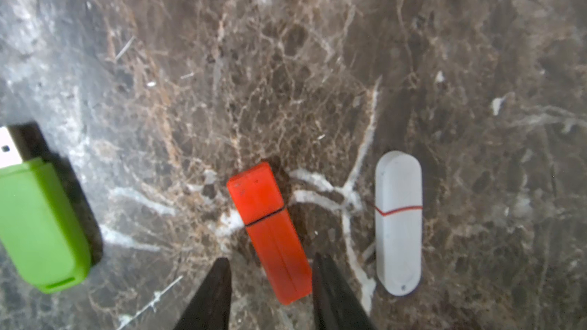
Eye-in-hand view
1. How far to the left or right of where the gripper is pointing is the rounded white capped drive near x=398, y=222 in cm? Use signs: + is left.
-5.0
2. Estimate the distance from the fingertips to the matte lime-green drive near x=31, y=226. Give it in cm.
8.4
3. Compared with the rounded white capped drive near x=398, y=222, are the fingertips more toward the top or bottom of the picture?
bottom
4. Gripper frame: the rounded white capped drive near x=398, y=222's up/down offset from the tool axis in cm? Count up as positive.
1.1
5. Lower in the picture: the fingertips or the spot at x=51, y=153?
the fingertips
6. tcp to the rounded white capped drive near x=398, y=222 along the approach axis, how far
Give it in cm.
1.2
